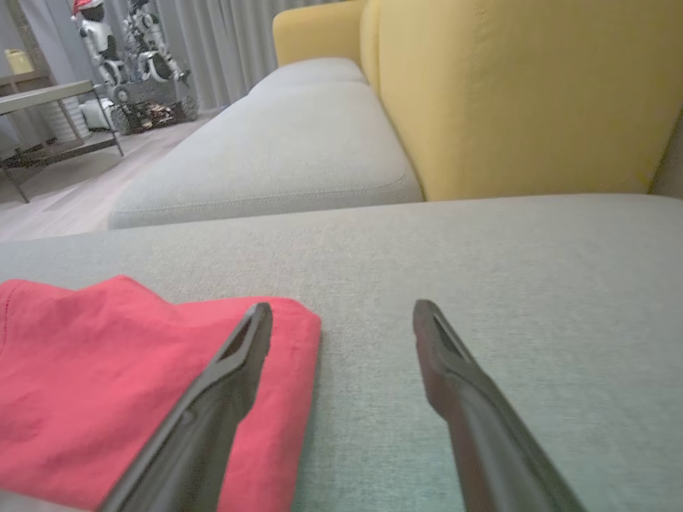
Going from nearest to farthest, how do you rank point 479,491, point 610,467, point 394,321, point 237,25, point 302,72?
point 479,491, point 610,467, point 394,321, point 302,72, point 237,25

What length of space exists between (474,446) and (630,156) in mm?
571

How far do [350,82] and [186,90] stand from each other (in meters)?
2.320

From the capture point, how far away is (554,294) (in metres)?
0.241

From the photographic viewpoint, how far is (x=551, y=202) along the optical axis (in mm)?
387

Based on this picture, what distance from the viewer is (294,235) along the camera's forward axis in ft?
1.158

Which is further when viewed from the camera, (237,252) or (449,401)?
(237,252)

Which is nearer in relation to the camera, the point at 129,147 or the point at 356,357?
the point at 356,357

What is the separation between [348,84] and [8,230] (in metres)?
1.563

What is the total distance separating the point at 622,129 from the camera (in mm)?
454

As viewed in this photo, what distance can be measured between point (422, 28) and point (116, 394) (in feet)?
2.175

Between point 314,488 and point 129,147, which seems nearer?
point 314,488

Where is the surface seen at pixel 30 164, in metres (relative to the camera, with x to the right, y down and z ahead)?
(-1.927, -0.570, 2.137)

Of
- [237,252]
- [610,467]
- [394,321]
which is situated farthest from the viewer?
[237,252]

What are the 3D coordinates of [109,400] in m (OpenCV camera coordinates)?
(-0.103, 0.064, 0.148)

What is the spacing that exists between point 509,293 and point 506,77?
31.3 centimetres

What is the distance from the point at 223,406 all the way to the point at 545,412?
0.165 m

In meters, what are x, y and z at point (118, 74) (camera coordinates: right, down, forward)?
(-1.932, -1.575, 3.084)

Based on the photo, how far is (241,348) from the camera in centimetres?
8.9

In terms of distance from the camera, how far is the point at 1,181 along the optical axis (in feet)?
7.073

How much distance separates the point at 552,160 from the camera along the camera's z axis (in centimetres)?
47.7

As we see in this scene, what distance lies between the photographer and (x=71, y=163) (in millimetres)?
2351

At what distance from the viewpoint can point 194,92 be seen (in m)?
3.386
